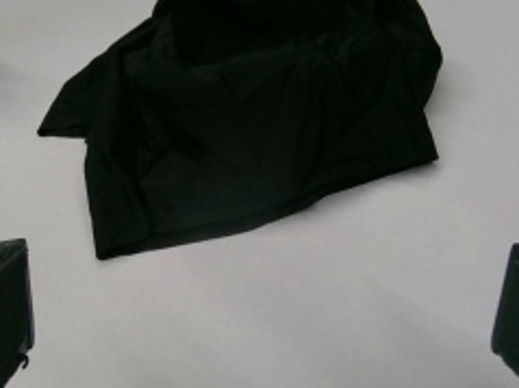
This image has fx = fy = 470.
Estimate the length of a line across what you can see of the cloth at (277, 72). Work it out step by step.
Real size ≈ 19.7 cm
Endpoints: (88, 143), (425, 17)
Apparent size = √((425 - 88)² + (143 - 17)²) = 360 px
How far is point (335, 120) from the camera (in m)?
0.220
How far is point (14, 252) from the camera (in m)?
0.083
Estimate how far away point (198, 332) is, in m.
0.179
